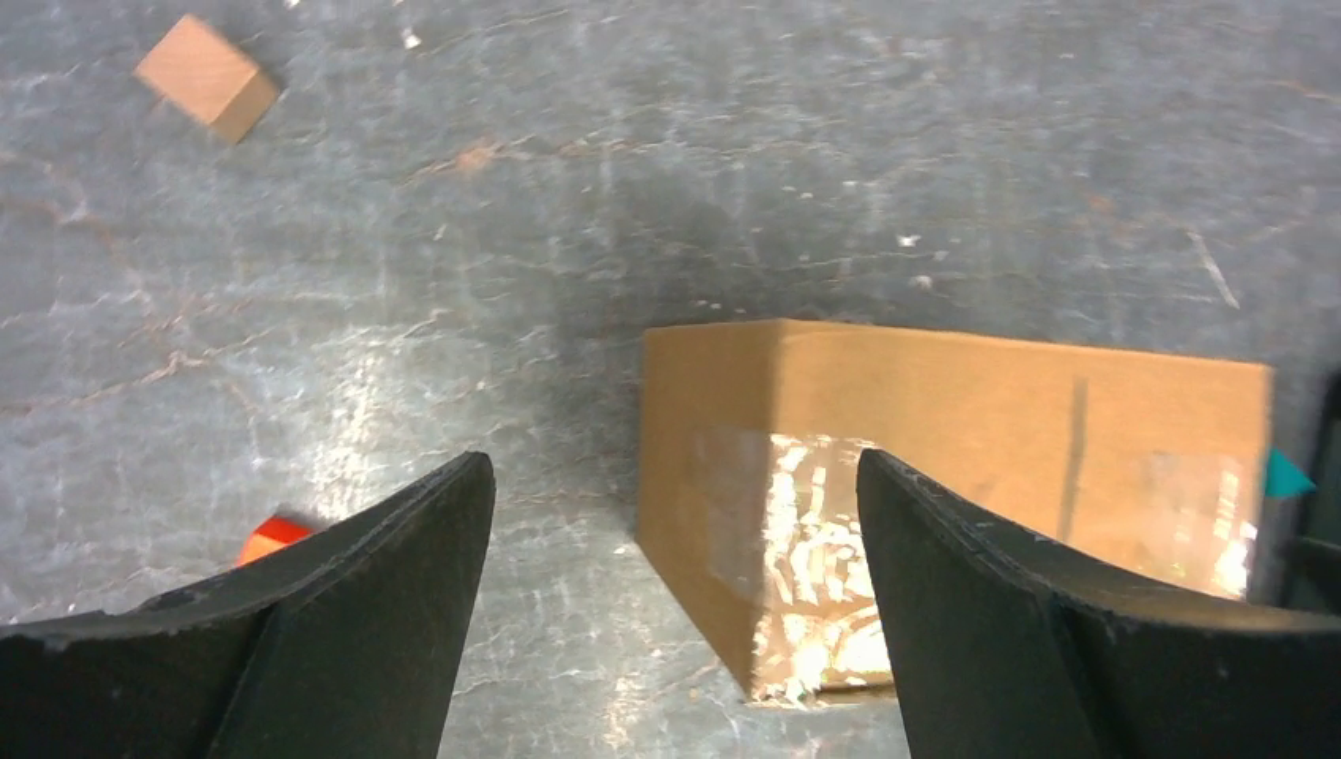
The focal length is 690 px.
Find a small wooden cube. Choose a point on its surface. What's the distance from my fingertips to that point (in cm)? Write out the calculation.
Where the fingertips would meet: at (672, 467), depth ≈ 14.9 cm
Small wooden cube: at (198, 70), depth ≈ 25.7 cm
Ahead = object depth − fingertip depth = 25.7 − 14.9 = 10.8 cm
Right of the fingertips ≈ -18.1 cm
Down from the fingertips ≈ -13.7 cm
Total distance = √(ahead² + right² + down²) = √(10.8² + (-18.1)² + (-13.7)²) = 25.1 cm
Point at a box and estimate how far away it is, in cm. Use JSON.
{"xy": [1101, 441], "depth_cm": 22.2}
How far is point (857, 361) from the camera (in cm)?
19.5
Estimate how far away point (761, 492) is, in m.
0.193
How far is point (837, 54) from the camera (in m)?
0.360
